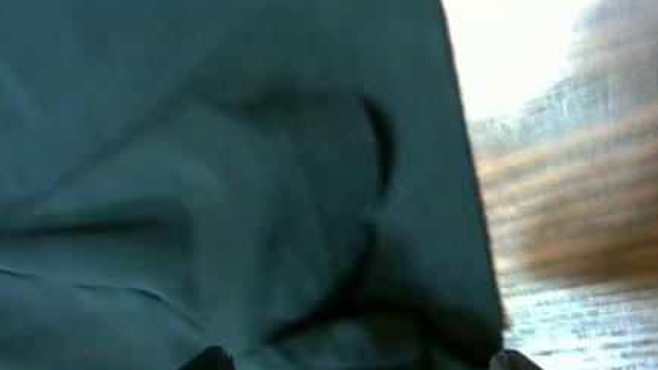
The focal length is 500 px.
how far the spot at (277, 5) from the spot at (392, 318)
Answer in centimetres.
8.5 cm.
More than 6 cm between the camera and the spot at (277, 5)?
Yep.
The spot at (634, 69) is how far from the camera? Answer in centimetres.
8.8 cm.
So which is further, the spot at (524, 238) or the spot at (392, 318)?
The spot at (392, 318).
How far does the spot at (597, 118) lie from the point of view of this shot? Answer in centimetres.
9.3 cm.
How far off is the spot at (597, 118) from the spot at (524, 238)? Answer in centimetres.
3.0 cm.
